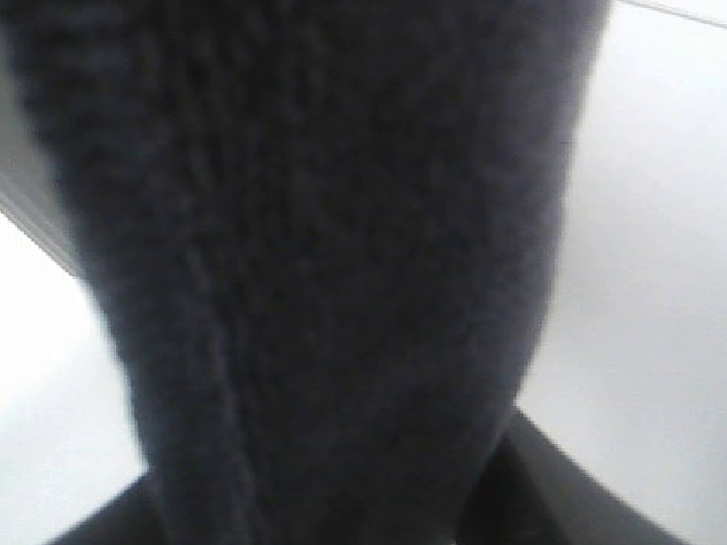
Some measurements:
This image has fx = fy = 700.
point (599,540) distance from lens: 3 inches
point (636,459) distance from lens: 13 inches
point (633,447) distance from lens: 13 inches
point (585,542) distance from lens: 3 inches
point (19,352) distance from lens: 18 inches
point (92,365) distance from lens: 17 inches
